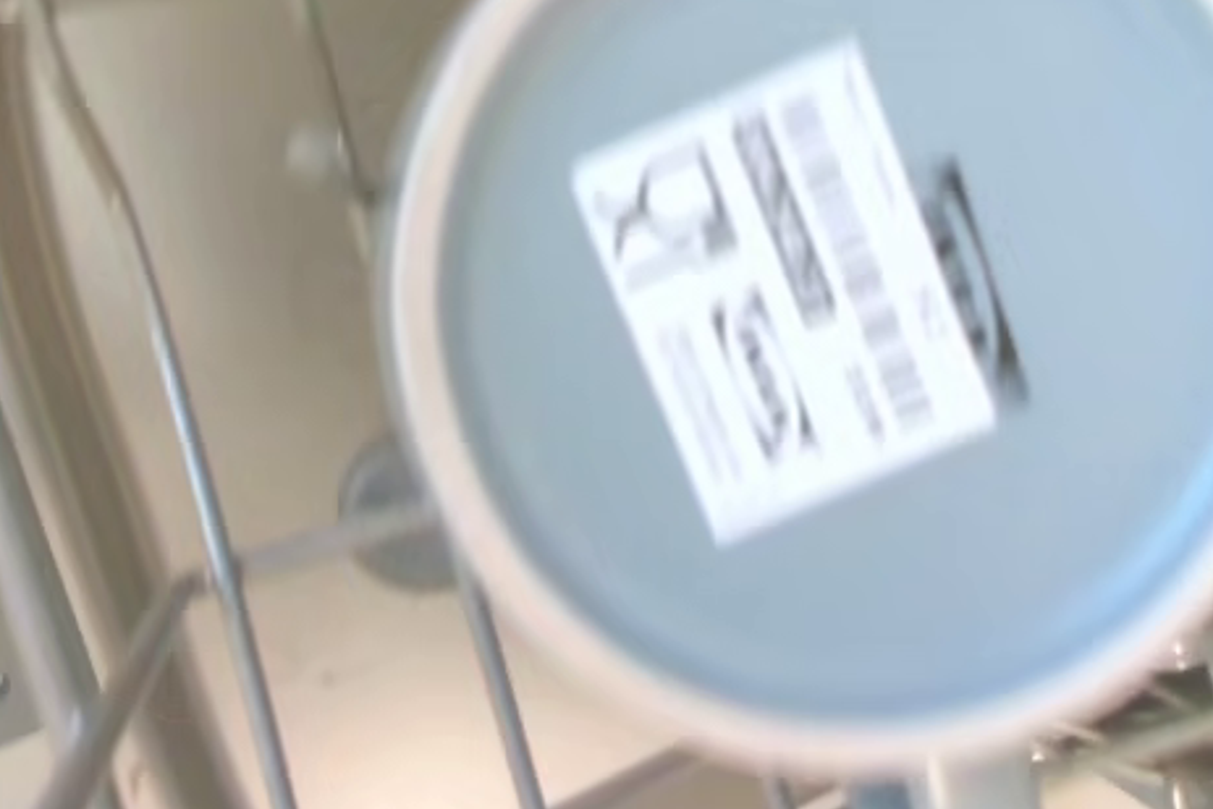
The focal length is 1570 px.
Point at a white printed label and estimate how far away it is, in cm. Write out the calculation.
Pixel: (758, 231)
Edge pixels: (708, 103), (861, 479)
Size in the image = sqrt((861 - 708)^2 + (479 - 103)^2) = 406 px
Actual size: about 3.3 cm
Distance = focal length * actual size / size in the image = 1570 * 3.3 / 406 = 12.8 cm
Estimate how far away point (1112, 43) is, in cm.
12.5
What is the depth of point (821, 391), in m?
0.13
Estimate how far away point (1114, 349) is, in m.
0.13
